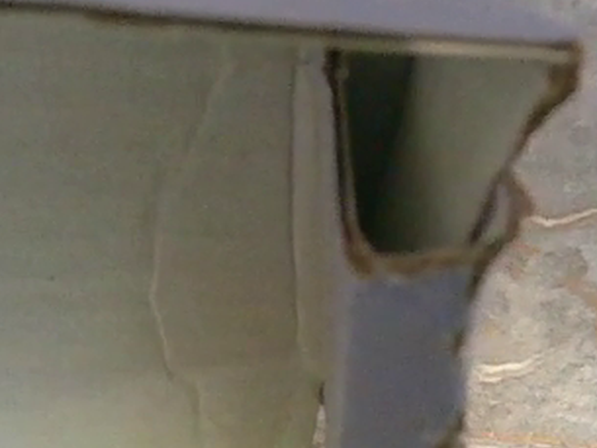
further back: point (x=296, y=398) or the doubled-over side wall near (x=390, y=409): point (x=296, y=398)
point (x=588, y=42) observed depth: 8.0 centimetres
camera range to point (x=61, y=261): 9.1 centimetres
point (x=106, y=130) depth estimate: 8.2 centimetres
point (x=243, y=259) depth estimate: 9.3 centimetres
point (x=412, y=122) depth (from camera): 7.7 centimetres
